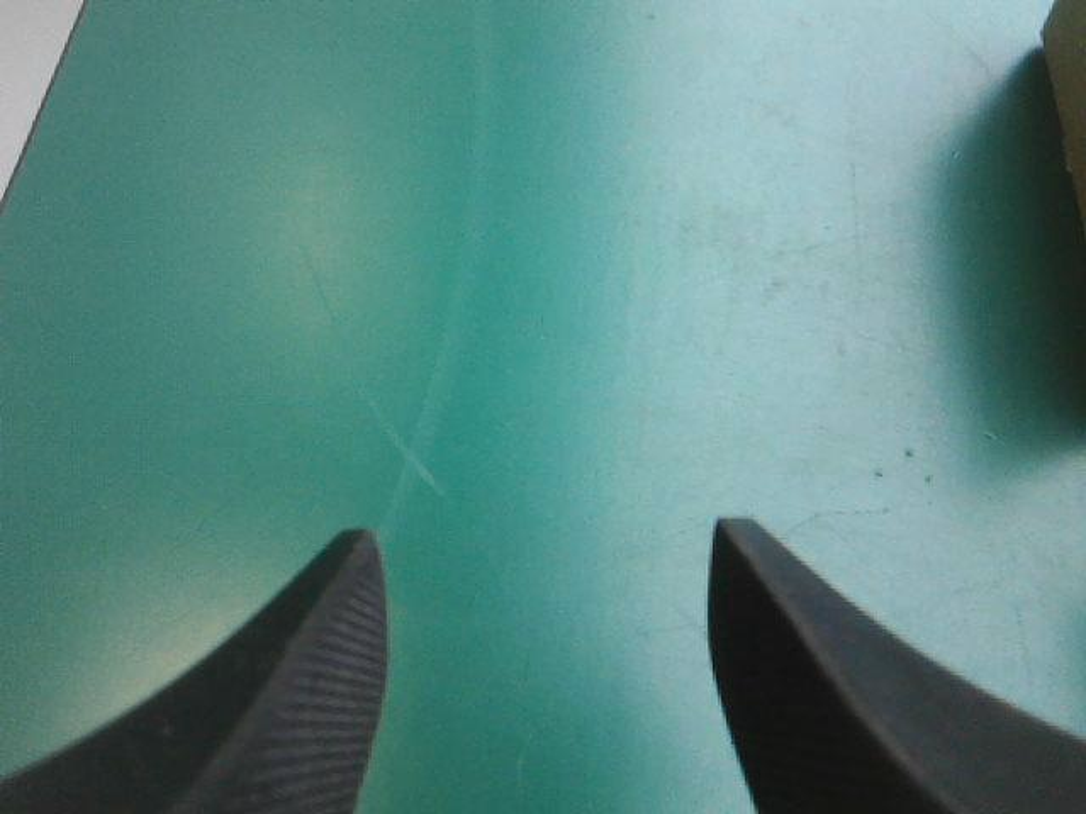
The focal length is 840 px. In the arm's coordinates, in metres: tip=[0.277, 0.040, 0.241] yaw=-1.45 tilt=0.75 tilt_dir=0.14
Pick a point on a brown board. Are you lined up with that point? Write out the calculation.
Brown board: pixel (1069, 104)
Where the gripper would land if it went straight down: (556, 656)
Offset right in the image ≈ 0.209 m
Offset up in the image ≈ 0.200 m
Image right, in the arm's axes = (cos(yaw), sin(yaw)) = (cos(-1.45), sin(-1.45)) = (0.121, -0.993)
Image up, in the arm's axes = (-sin(yaw), cos(yaw)) = (0.993, 0.121)
Move = offset right × image right + offset up × image up = 0.209 × (0.121, -0.993) + 0.200 × (0.993, 0.121) = (0.224, -0.183) m
Target = tip + move = (0.277, 0.040) + (0.224, -0.183) = (0.501, -0.143) m
Distance to move = √(0.224² + (-0.183)²) = 0.289 m
Lined up (within 0.02 m)? 0.289 ≥ 0.02, so no
